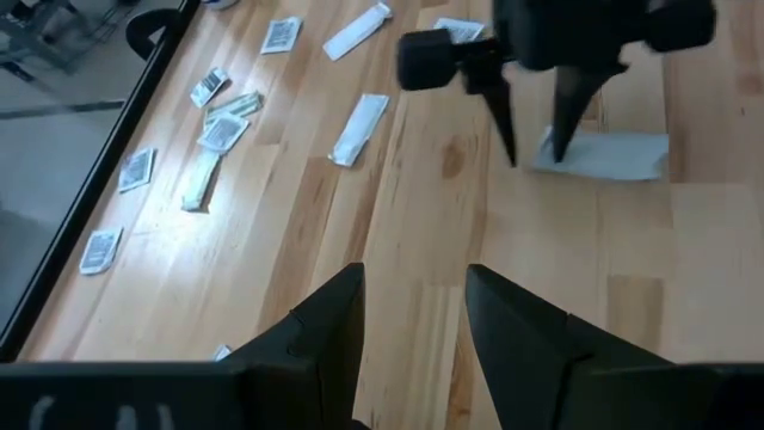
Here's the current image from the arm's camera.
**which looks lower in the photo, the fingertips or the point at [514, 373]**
The point at [514, 373]

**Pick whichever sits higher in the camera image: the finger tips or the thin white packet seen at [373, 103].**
The thin white packet seen at [373, 103]

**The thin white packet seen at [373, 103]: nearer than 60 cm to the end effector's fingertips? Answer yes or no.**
Yes

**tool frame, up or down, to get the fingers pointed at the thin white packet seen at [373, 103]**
Up

